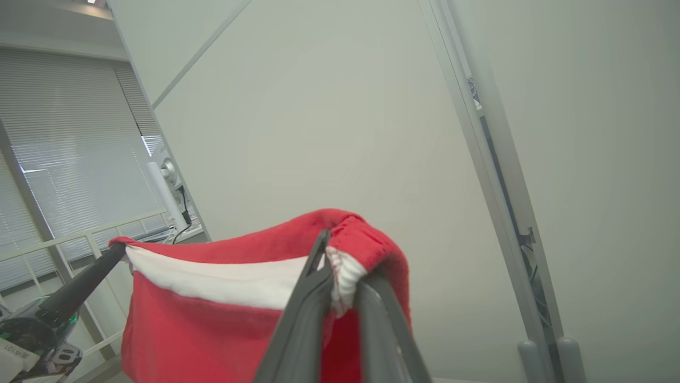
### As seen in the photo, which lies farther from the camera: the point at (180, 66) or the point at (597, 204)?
Between the point at (180, 66) and the point at (597, 204), the more distant from the lens is the point at (180, 66).

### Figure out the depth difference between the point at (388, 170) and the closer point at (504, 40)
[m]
From the camera, the point at (388, 170) is more distant than the point at (504, 40) by 0.173 metres.

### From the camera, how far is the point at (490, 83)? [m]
In this image, the depth of the point at (490, 83) is roughly 0.473 metres.

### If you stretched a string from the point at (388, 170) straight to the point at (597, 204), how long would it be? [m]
The distance separating the point at (388, 170) and the point at (597, 204) is roughly 0.390 metres.

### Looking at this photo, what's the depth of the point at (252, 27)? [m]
The scene depth at the point at (252, 27) is 0.687 metres.

